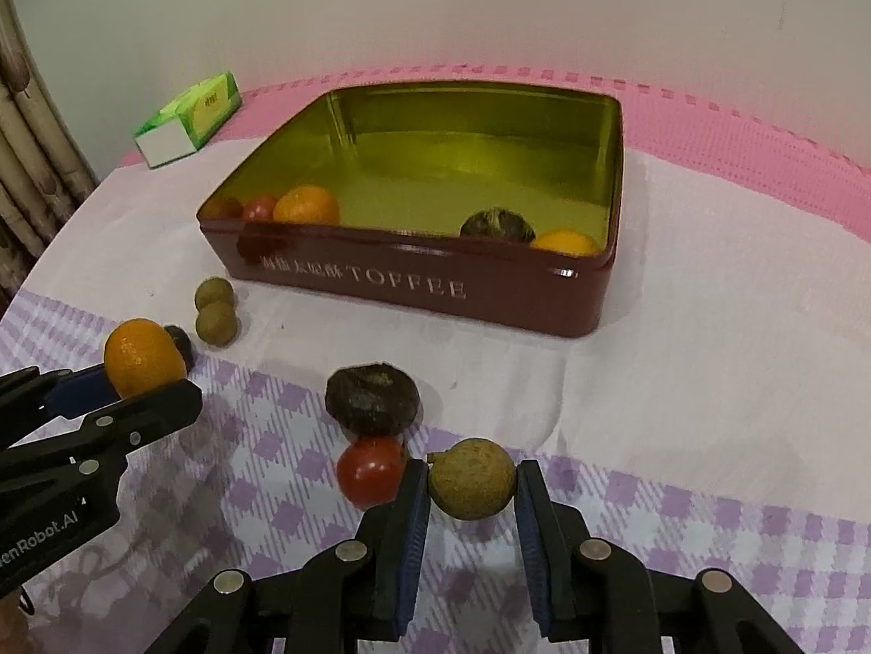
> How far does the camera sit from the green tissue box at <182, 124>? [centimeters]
~32.7 centimeters
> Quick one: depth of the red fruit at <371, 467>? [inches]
~5.6 inches
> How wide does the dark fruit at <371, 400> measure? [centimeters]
~3.7 centimeters
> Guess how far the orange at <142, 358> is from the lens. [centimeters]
~12.0 centimeters
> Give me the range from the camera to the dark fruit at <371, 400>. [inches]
~5.9 inches
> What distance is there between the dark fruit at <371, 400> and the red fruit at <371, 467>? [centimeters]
~2.5 centimeters
